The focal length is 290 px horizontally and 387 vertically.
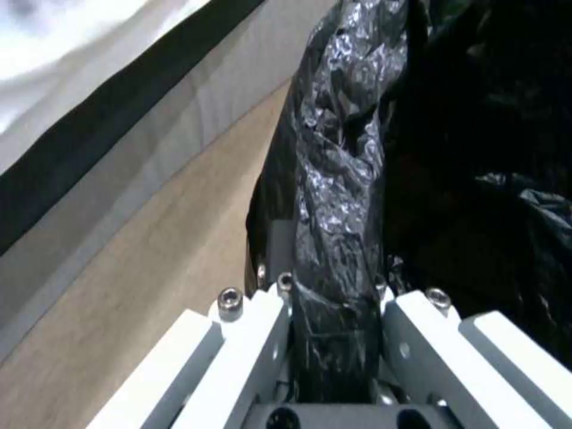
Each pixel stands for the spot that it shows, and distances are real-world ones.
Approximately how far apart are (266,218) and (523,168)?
0.177 meters

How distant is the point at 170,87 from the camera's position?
1.419ft

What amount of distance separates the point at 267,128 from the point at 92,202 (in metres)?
0.370

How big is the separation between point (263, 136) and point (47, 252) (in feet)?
1.379

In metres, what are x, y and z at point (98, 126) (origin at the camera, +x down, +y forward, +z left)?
(-0.076, 0.333, 0.216)

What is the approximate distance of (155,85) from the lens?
0.397m

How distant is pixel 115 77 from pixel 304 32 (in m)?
0.501

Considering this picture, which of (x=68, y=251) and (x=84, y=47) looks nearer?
(x=84, y=47)

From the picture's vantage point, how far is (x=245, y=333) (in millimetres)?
81

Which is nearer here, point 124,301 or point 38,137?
point 38,137

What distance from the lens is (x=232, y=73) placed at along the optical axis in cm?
58.7

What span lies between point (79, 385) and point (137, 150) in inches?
10.68

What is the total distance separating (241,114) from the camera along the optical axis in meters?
0.669

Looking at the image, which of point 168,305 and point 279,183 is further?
point 168,305

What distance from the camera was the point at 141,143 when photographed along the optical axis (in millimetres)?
468

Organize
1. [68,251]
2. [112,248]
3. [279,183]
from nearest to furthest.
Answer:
[279,183]
[68,251]
[112,248]

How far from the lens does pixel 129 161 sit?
463mm

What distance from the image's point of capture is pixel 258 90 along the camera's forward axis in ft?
2.216

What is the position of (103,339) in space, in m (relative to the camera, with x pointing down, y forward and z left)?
(0.143, 0.438, 0.275)

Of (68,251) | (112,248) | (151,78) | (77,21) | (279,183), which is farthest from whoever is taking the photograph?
(112,248)

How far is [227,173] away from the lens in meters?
0.614

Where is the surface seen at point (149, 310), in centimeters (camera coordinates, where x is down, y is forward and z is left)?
(11.7, 46.6, 21.9)

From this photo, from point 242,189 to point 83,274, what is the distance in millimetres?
294
